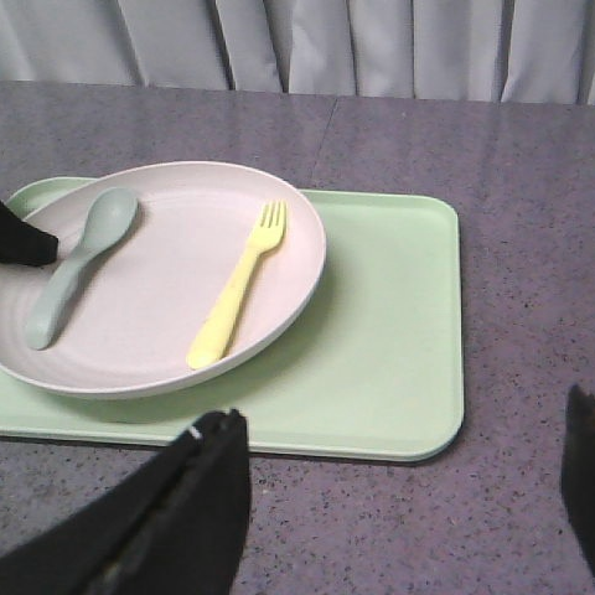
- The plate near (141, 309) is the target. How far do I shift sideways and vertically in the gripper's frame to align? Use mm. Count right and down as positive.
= (-178, 96)
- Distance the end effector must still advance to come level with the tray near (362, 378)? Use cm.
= 23.9
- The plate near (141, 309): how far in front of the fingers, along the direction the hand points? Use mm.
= 295
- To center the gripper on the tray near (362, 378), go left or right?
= left
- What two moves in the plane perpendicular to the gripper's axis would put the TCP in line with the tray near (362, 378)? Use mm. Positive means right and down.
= (-22, 119)
